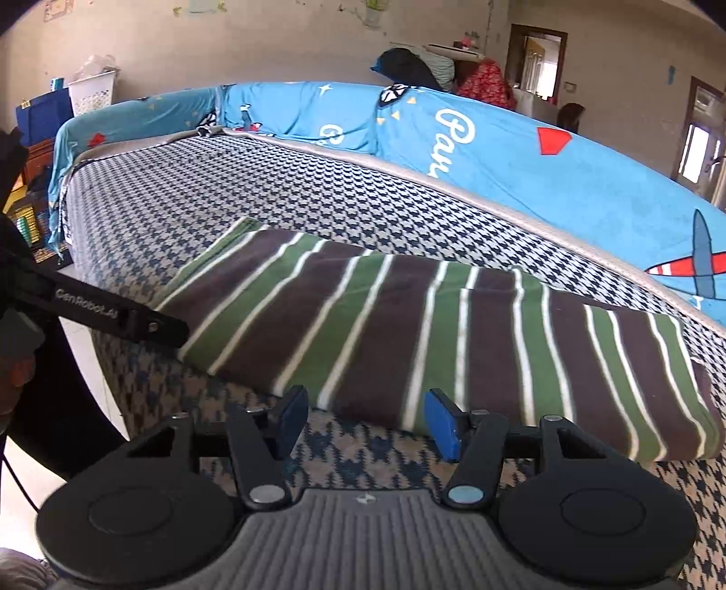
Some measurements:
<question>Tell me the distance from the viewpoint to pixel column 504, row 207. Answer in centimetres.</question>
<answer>49.4 cm</answer>
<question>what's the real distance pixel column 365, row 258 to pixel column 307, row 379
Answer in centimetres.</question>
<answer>14.4 cm</answer>
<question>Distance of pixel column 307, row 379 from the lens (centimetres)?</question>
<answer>20.2 cm</answer>
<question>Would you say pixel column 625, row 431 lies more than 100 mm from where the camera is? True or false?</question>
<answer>true</answer>
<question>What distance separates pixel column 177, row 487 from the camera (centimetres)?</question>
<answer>5.2 cm</answer>
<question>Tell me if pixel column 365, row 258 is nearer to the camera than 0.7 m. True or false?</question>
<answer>true</answer>
